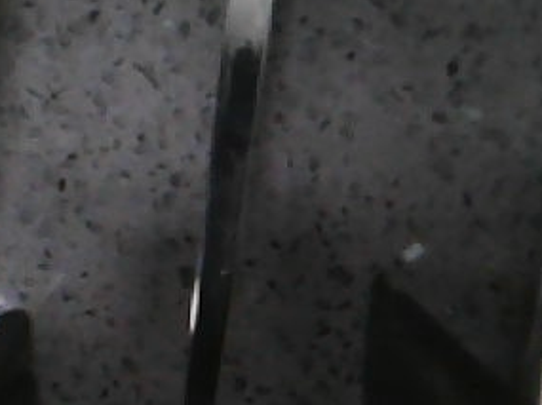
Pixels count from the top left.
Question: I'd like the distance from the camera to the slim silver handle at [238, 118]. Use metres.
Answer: I'd estimate 0.151 m.

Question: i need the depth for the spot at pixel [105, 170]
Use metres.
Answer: About 0.150 m.

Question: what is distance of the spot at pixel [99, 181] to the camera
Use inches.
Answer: Close to 5.9 in.

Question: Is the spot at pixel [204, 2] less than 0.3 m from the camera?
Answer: yep

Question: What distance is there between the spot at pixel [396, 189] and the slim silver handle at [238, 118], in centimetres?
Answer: 2.8 cm

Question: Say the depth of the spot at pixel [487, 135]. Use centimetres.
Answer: 15.5 cm or so.

